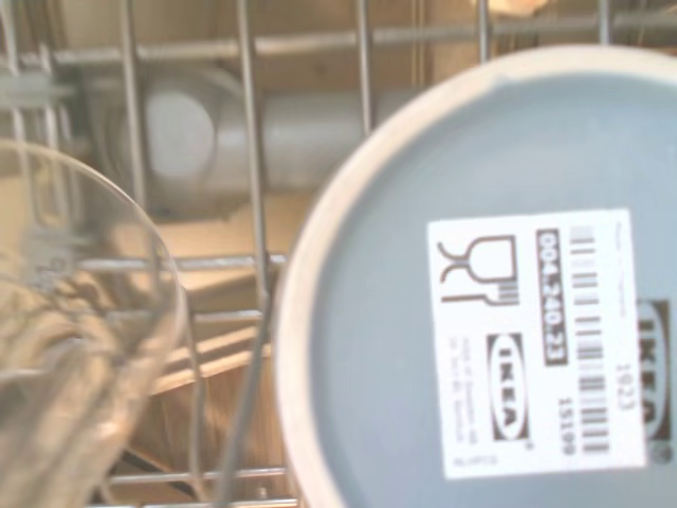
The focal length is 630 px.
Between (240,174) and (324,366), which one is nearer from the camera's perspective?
(324,366)

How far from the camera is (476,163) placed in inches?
3.74

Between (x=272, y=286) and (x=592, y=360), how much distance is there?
0.110m

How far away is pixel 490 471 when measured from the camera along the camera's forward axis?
3.75 inches

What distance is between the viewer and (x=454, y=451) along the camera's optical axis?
0.095m

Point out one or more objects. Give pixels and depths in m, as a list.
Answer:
- mug (424, 318): 0.095 m

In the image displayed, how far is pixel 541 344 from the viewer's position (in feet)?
0.314

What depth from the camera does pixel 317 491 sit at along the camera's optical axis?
0.296 feet

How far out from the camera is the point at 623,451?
96 mm

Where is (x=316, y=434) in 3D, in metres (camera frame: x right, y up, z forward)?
(-0.004, -0.025, 0.091)

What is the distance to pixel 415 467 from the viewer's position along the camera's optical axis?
0.310 feet

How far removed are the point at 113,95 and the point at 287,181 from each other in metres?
0.057

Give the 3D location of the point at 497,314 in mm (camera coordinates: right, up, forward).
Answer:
(23, -9, 96)

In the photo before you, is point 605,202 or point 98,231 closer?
point 605,202

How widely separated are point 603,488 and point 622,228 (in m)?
0.039

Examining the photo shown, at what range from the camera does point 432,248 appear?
0.313 ft
